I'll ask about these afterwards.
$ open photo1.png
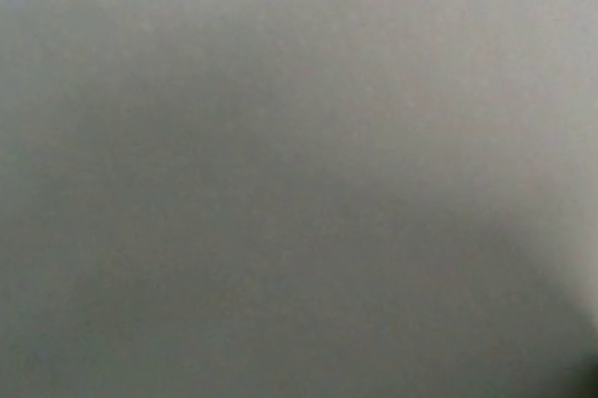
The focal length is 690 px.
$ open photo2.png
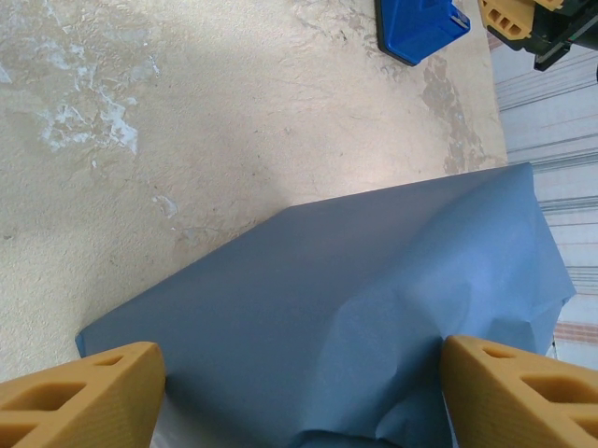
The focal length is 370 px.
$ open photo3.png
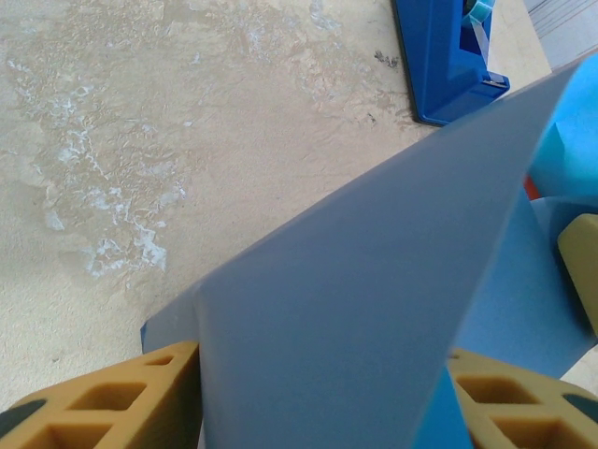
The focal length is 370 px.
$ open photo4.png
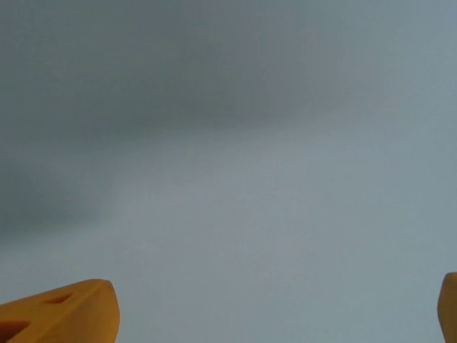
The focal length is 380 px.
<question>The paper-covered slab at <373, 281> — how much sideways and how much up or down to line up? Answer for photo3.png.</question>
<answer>right: 0.013 m, then up: 0.034 m</answer>
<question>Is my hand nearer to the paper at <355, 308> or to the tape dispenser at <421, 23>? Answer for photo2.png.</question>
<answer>the paper</answer>
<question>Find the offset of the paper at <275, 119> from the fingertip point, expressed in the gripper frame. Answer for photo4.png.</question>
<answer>right: 0.000 m, then up: 0.023 m, then forward: 0.061 m</answer>
